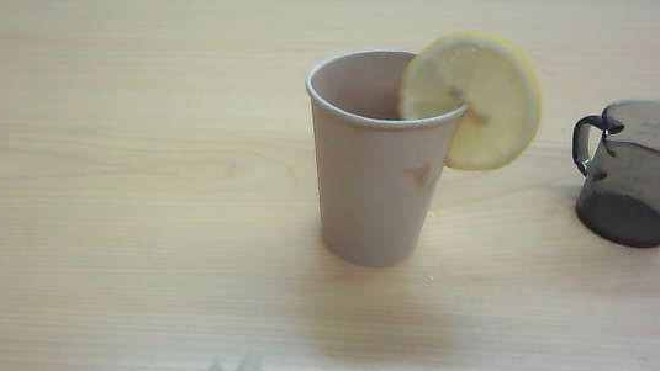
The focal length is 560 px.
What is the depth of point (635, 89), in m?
0.457
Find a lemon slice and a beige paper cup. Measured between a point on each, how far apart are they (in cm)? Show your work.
Lemon slice: at (476, 99), depth ≈ 23.6 cm
Beige paper cup: at (376, 171), depth ≈ 24.8 cm
Offset across the image ≈ 5.0 cm
Depth offset = 24.8 - 23.6 = 1.2 cm
Distance = √(offset across the image² + depth offset²) = √(5.0² + 1.2²) = 5.1 cm
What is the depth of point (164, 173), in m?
0.360
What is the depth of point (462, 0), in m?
0.632
